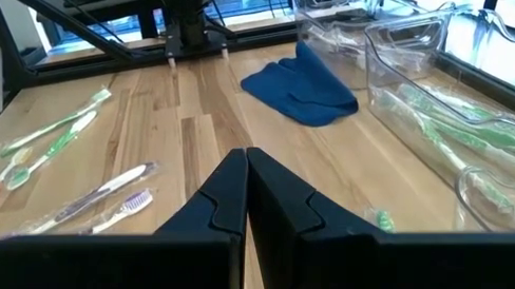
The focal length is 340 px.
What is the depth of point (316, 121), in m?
0.446
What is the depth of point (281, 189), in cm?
7.5
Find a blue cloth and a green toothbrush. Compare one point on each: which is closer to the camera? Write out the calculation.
Blue cloth: pixel (297, 85), depth ≈ 53.4 cm
Green toothbrush: pixel (19, 176), depth ≈ 42.0 cm
Compare the depths: 42.0 < 53.4
Answer: green toothbrush
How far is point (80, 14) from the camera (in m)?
0.941
